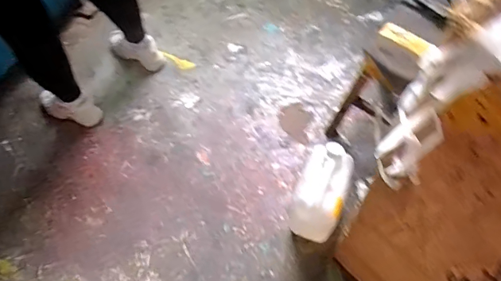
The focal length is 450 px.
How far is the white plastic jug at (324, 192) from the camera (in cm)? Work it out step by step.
Opposite edges: (336, 142), (306, 239)
Actual size ≈ 27.0 cm
Apparent size = √((336 − 306)² + (239 − 142)²) = 102 px
Depth = focal length × actual size ÷ apparent size = 450 × 27.0 ÷ 102 = 119.1 cm
